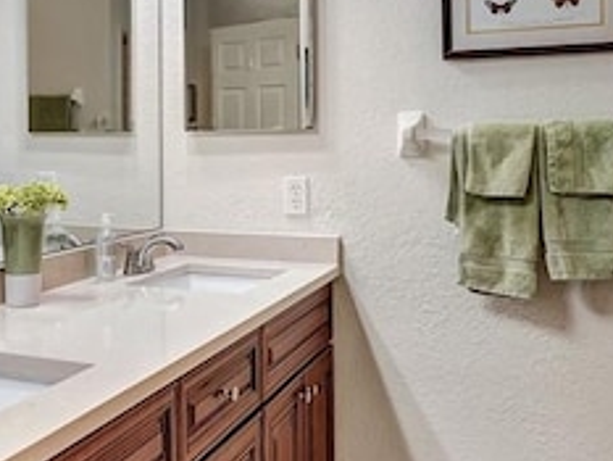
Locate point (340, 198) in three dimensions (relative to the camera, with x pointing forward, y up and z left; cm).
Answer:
(238, 9, -8)

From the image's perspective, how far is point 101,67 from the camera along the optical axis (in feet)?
7.36

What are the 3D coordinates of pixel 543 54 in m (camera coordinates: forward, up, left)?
(2.20, 0.44, -0.55)

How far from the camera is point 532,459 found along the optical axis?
7.58 ft

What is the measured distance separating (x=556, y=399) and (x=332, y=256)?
0.65m

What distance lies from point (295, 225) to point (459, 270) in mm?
449

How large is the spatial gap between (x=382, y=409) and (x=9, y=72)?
1.37 metres

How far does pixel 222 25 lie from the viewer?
2.41 m

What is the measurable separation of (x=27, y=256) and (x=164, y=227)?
31.5 inches

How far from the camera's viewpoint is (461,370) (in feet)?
7.66

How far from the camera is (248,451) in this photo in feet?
5.67

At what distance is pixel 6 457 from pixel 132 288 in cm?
117

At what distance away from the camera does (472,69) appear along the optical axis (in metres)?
2.26

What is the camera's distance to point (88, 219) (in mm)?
2168

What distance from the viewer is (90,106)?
86.0 inches

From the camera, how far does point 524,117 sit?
7.31ft

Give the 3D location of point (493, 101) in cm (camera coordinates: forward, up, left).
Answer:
(225, 33, -45)

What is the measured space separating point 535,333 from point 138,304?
3.44 feet
